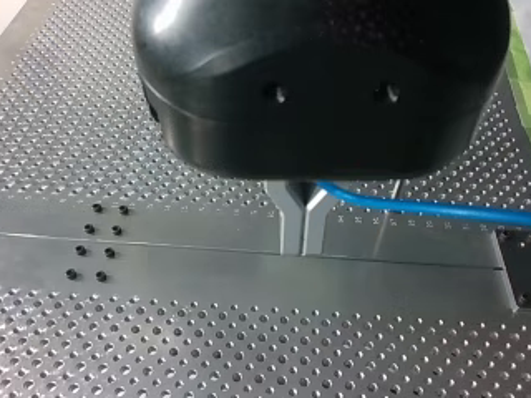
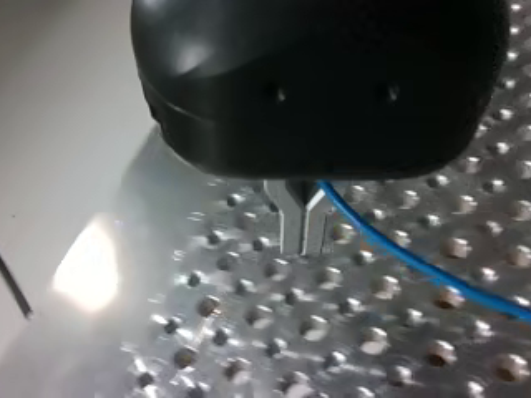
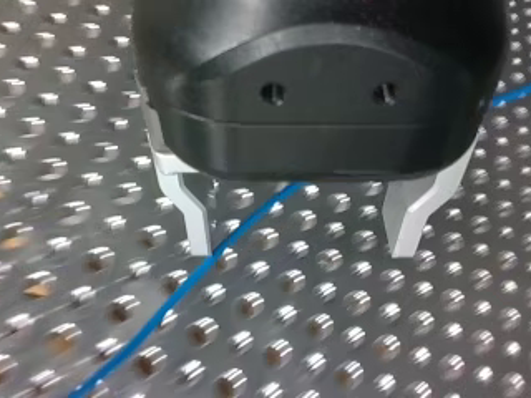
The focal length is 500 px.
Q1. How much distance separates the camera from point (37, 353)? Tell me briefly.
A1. Maybe 15.5 centimetres.

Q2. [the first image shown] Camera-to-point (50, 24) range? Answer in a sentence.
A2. It's 84.0 centimetres away.

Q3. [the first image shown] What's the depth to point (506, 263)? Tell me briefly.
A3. Estimated at 53.2 centimetres.

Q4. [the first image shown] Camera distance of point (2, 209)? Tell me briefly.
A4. 56.9 centimetres.

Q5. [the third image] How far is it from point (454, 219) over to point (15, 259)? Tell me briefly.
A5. ~18.4 centimetres

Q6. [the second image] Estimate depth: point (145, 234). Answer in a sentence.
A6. It's roughly 21.4 centimetres from the lens.

